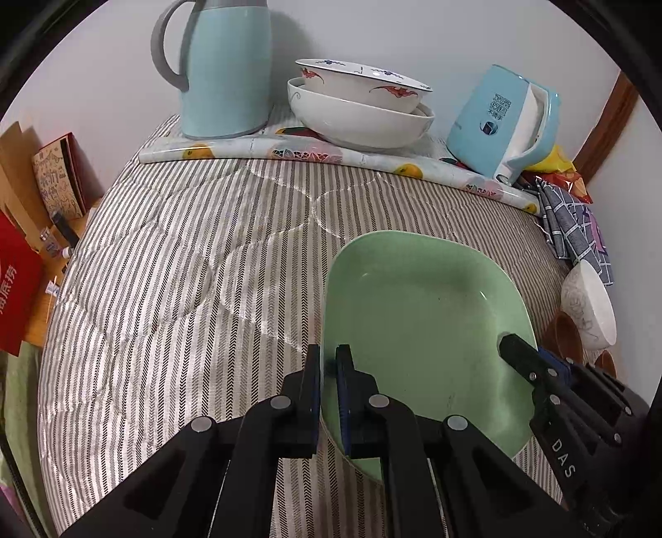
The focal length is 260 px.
[request] Distance, pixel (314,501) to pixel (207,187)? Report lengths in cm.
[reply] 27.7
[request] Could you estimate how far pixel (508,377) is from the camera? Report lengths in cm.
[reply] 13.4
[request] Which one is farther, camera-wise: pixel (283,424) or pixel (372,71)?
[reply] pixel (372,71)
[request] Can you estimate how far pixel (372,71) is from pixel (508,377)? Report lengths in cm.
[reply] 43.3
[request] Any idea how far pixel (283,424) is from pixel (113,309)? Report lengths in cm.
[reply] 17.3
